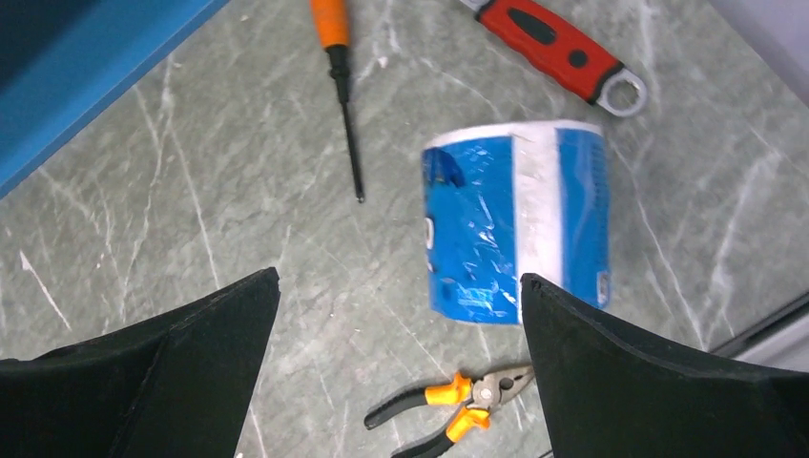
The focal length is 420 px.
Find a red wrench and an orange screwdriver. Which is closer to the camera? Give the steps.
Red wrench: pixel (558, 52), depth ~ 28.8 cm
Orange screwdriver: pixel (339, 57), depth ~ 32.3 cm
Comparison: 28.8 < 32.3
Answer: red wrench
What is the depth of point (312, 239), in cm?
34.8
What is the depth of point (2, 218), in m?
0.423
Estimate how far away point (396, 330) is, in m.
0.334
